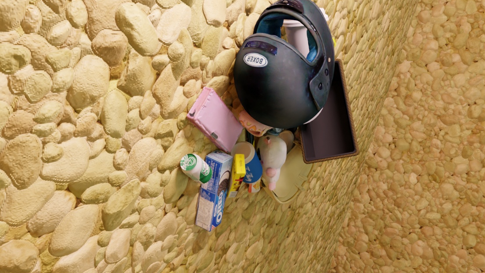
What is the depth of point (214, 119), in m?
1.01
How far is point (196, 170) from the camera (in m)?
0.98
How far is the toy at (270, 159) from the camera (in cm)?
130.4
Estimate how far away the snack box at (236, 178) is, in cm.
112.1
